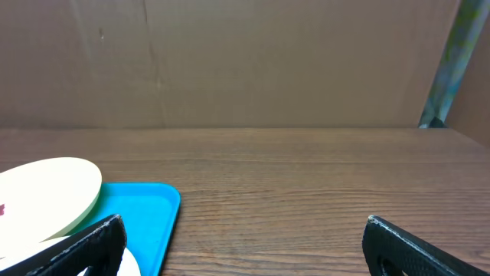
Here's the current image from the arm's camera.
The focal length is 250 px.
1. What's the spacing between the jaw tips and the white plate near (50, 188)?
approximately 42.3 centimetres
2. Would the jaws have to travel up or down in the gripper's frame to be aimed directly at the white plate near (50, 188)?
down
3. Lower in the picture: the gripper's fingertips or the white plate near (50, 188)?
the gripper's fingertips
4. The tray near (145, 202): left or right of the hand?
left
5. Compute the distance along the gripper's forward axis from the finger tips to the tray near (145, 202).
approximately 22.3 centimetres
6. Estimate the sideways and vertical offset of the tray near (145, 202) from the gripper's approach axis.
left: 14.6 centimetres, then down: 17.2 centimetres
